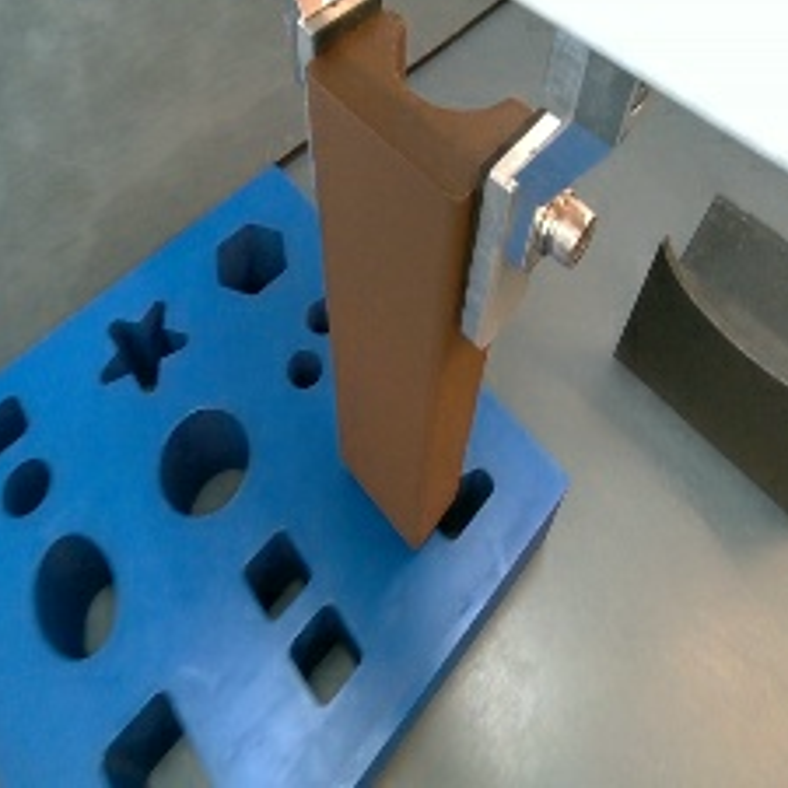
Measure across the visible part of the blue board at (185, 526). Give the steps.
Real span ≈ 23.5 cm
Opposite edges: (24, 357), (391, 743)
Apparent span = √((391 - 24)² + (743 - 357)²) = 533 px
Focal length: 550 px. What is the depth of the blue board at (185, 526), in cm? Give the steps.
Depth = focal length × real span / apparent span = 550 × 23.5 / 533 = 24.2 cm
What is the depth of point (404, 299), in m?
0.142
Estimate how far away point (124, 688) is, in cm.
21.6
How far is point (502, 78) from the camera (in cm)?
47.9
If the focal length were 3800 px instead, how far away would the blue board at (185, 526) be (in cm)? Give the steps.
Depth = focal length × real span / apparent span = 3800 × 23.5 / 533 = 167.5 cm
